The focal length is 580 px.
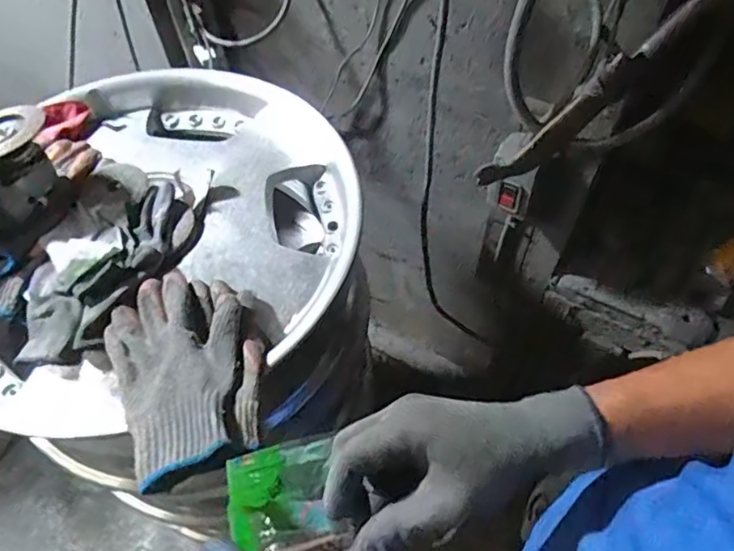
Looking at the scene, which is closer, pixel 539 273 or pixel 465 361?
pixel 539 273

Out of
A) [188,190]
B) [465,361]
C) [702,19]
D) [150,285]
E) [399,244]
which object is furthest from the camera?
[465,361]

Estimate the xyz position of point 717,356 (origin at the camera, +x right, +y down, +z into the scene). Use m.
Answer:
(0.224, 0.052, 0.368)

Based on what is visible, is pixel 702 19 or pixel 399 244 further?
pixel 399 244

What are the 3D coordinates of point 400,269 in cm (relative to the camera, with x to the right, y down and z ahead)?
(6.7, -1.3, 117.8)

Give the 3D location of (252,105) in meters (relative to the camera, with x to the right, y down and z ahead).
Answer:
(-0.154, -0.227, 0.777)

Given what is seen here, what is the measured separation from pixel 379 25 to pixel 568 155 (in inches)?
11.78

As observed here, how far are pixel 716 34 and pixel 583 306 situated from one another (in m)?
0.45

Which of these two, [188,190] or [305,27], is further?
[305,27]

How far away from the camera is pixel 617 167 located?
0.79 meters

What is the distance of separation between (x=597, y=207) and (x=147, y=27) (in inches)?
28.17

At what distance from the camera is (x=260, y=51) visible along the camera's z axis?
0.91m

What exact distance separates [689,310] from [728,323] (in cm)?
5.8

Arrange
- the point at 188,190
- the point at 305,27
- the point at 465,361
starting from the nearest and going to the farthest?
the point at 188,190 → the point at 305,27 → the point at 465,361

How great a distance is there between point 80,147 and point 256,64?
334 millimetres

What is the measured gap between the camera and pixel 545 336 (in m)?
1.05

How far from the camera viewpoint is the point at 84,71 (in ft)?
3.32

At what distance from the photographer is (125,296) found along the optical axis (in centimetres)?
60.5

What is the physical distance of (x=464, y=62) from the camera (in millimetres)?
735

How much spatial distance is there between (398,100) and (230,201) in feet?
1.01

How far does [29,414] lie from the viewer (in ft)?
1.78

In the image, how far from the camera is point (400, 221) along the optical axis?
105.8 centimetres

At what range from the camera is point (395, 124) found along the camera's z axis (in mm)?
880
